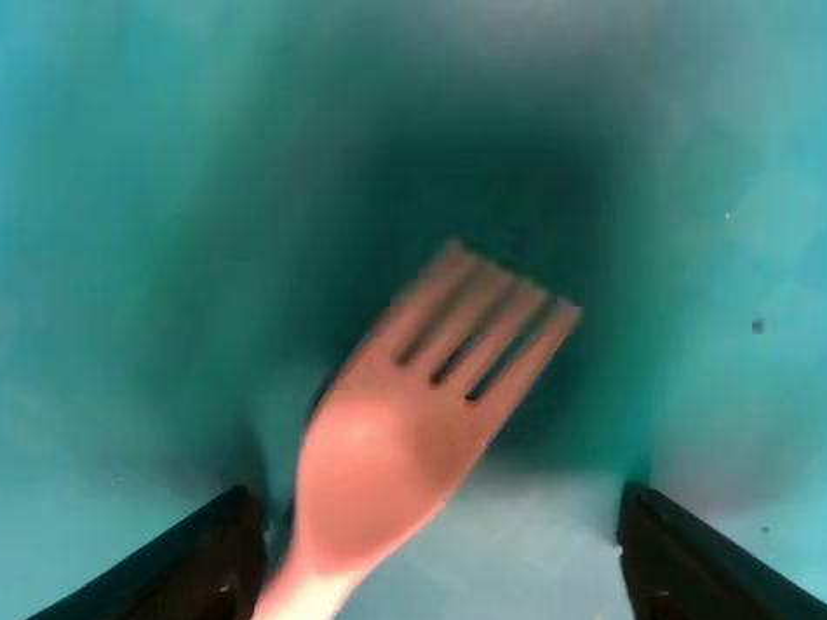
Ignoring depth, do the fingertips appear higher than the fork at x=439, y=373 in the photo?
No.
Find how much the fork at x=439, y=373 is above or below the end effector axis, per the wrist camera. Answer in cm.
Offset is 2.7 centimetres up.
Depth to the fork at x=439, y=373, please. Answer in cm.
I'd estimate 8.6 centimetres.
